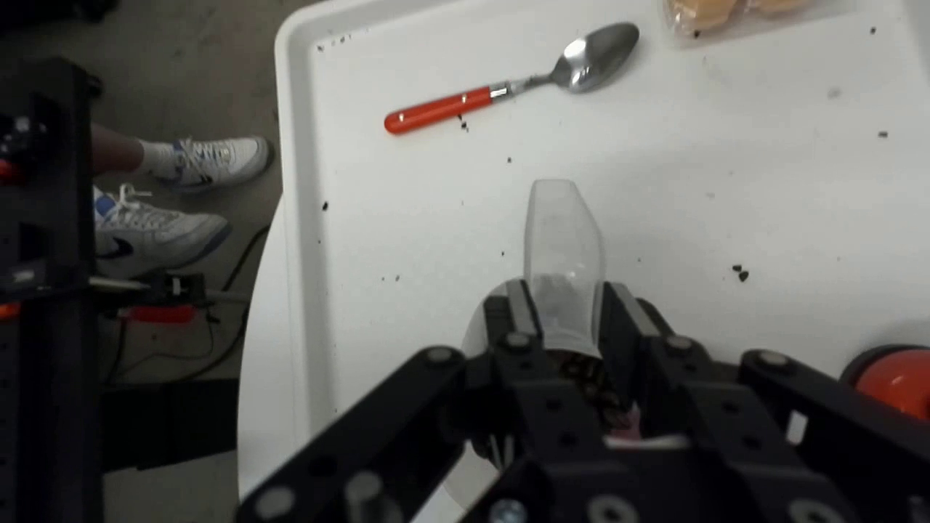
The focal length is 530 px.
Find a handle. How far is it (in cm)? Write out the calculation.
Position in the image: (421, 115)
Opposite edges: (384, 126), (490, 94)
Size in pixels = √((490 - 384)² + (126 - 94)²) = 111 px
Actual size ≈ 8.4 cm
Distance from the camera = focal length · actual size / size in pixels = 530 · 8.4 / 111 = 40.1 cm
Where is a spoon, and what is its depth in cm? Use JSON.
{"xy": [596, 55], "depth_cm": 36.9}
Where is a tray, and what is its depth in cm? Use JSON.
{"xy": [731, 162], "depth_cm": 34.5}
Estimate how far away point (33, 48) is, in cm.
165.1
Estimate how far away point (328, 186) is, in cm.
42.8
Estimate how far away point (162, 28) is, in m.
1.53
